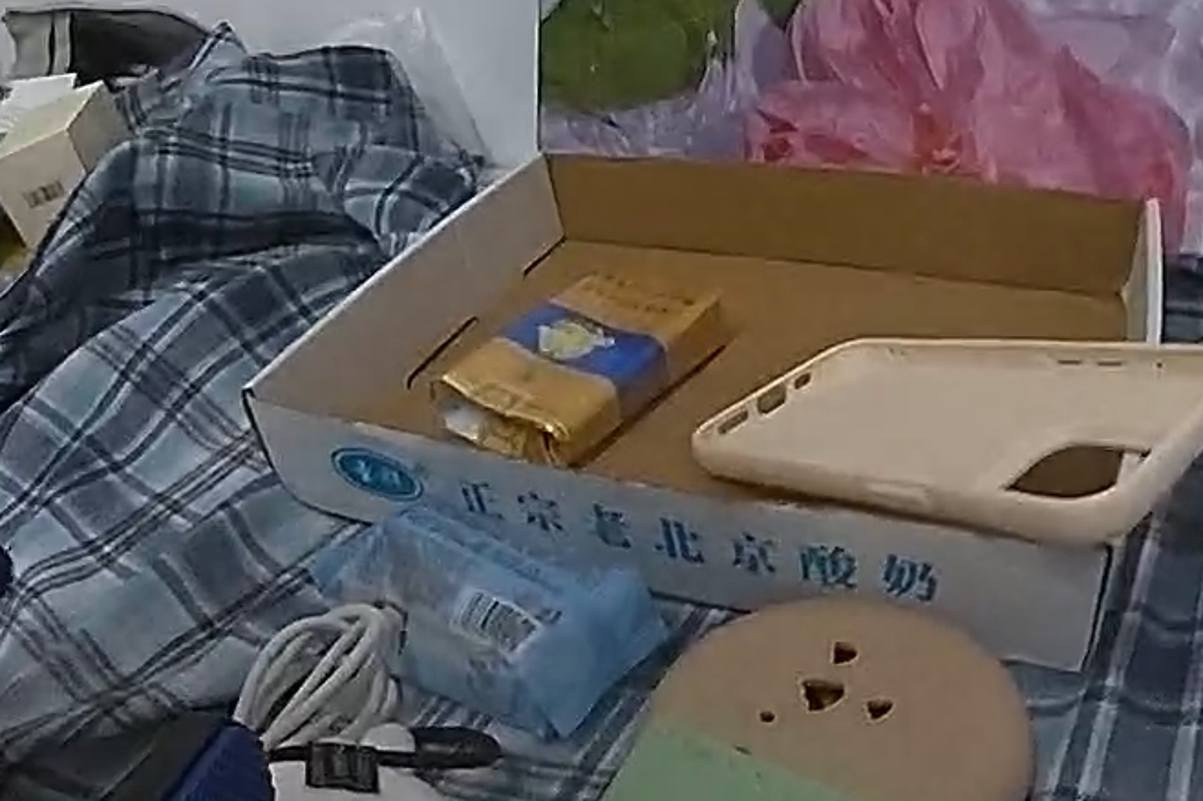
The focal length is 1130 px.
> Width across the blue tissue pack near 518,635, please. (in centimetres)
3.9 centimetres
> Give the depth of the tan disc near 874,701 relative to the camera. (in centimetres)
22.3 centimetres
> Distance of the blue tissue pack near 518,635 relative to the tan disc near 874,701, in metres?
0.076 metres
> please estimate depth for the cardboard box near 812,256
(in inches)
16.3 inches
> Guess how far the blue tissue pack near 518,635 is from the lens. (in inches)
9.2 inches
